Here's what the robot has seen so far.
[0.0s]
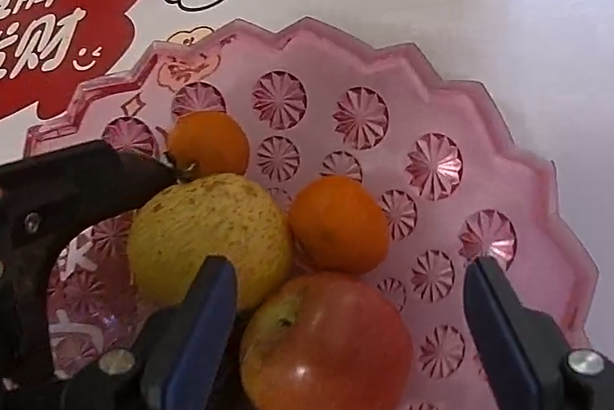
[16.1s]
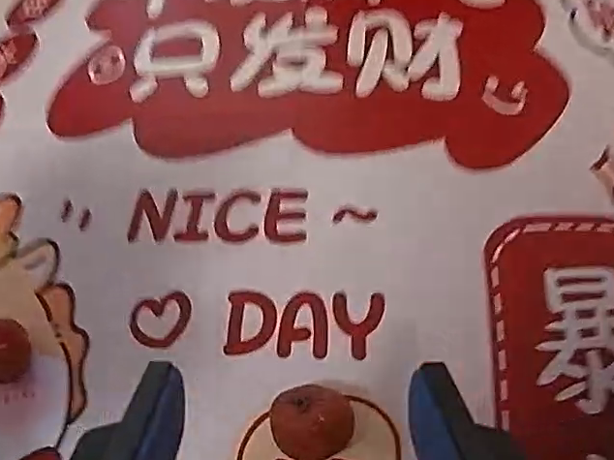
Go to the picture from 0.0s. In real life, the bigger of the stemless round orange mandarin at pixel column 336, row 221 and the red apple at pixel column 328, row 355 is the red apple.
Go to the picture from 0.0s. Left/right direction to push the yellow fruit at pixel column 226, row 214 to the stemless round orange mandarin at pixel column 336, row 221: right.
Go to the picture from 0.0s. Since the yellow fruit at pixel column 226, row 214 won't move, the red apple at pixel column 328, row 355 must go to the left in the image to meet it.
